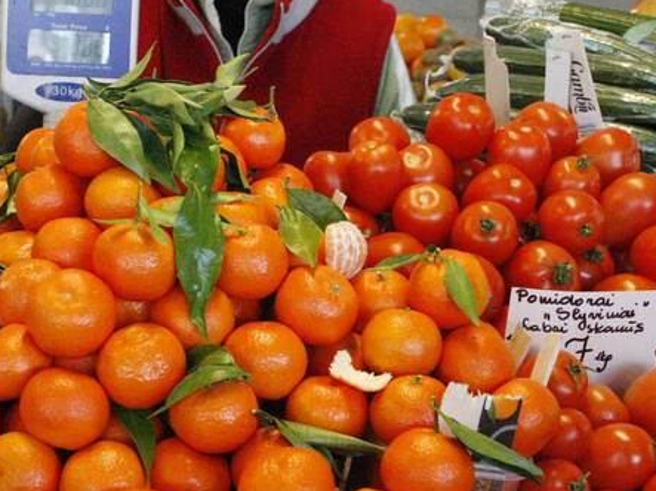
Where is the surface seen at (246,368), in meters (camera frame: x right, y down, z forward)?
(-0.09, 0.13, 1.16)

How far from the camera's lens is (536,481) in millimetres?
1231

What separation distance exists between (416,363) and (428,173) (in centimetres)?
38

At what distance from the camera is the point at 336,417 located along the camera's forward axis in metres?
1.16

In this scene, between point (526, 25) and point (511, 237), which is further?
point (526, 25)

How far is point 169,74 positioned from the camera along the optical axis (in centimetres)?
263

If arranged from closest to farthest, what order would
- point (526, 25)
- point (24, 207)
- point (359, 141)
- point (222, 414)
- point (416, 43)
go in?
point (222, 414), point (24, 207), point (359, 141), point (526, 25), point (416, 43)

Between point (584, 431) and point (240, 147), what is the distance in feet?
1.85

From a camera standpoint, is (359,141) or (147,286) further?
(359,141)

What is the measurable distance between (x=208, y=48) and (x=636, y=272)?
1381mm

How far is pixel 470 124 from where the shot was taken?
1.57 meters

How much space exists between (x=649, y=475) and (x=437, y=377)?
300 millimetres

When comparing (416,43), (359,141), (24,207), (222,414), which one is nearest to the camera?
(222,414)

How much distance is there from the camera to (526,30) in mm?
2248

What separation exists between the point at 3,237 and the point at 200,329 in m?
0.34

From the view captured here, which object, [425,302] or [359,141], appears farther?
[359,141]

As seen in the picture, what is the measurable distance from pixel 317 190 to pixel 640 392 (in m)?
0.52

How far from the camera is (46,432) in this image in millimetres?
1118

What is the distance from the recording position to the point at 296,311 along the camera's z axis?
3.94 ft

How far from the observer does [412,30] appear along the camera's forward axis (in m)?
6.41

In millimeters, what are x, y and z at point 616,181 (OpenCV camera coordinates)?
(419, -94, 1588)

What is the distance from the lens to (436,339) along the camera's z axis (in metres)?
1.22

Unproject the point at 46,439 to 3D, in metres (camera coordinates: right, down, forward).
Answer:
(-0.29, 0.20, 1.13)
